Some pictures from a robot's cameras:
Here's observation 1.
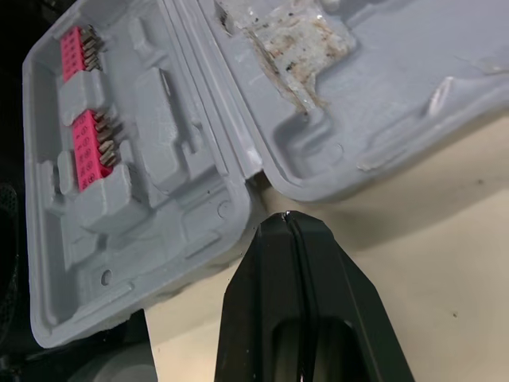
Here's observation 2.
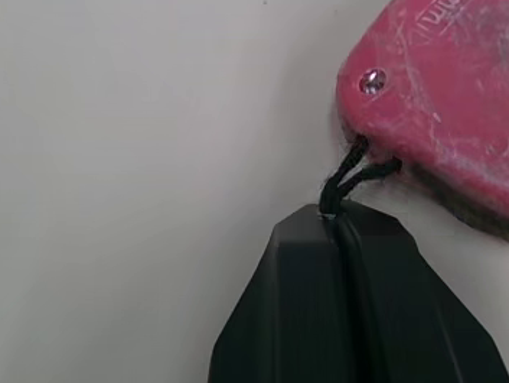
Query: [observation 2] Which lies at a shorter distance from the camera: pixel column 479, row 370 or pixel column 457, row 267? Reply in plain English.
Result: Looks like pixel column 479, row 370.
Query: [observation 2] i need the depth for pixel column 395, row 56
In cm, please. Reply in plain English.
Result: Somewhere near 9.9 cm.
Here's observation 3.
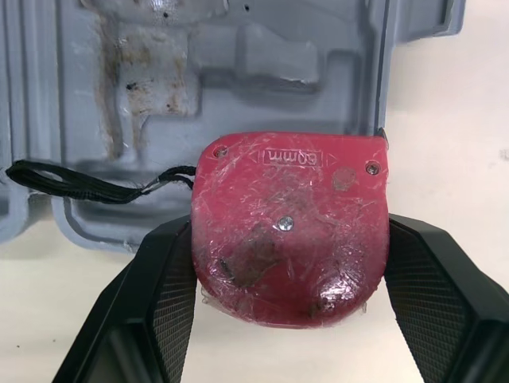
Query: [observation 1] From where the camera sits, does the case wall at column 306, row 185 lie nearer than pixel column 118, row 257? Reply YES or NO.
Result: YES
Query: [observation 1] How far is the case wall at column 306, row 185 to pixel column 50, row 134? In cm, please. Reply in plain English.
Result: About 17.1 cm, straight-line.
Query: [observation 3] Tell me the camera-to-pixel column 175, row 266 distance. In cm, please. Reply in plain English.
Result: Depth: 7.5 cm.
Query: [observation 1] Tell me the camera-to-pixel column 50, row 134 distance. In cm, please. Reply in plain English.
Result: Roughly 18.9 cm from the viewpoint.
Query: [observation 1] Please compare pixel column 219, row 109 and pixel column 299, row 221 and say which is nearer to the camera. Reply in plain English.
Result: pixel column 299, row 221
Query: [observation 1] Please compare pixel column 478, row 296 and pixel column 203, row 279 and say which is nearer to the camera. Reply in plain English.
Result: Pixel column 478, row 296, by the look of it.
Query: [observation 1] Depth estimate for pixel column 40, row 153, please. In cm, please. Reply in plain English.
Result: I'd estimate 17.7 cm.
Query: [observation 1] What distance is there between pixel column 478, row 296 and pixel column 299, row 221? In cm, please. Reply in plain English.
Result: approx 5.8 cm
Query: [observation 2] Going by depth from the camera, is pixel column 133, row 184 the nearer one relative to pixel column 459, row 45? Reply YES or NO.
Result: NO
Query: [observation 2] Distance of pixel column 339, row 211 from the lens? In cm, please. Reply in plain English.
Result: Roughly 9.7 cm from the viewpoint.
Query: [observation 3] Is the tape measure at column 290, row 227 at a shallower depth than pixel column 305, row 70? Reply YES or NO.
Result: YES
